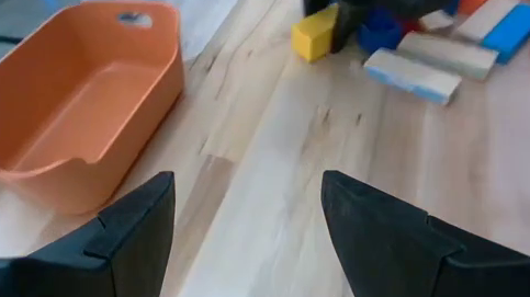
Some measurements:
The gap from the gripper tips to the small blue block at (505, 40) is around 0.337 m.
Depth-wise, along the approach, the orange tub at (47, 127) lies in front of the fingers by 0.242 m.
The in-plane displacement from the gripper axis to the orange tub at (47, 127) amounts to 0.182 m left and 0.069 m down.
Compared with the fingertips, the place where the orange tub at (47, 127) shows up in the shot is higher.
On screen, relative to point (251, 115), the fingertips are lower.
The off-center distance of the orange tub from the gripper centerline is 0.182 m left.
